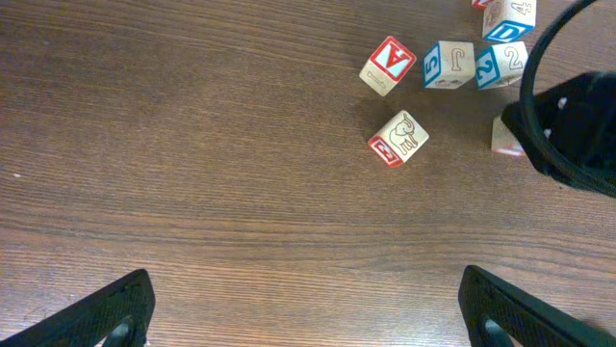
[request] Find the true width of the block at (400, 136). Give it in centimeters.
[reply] 4.0
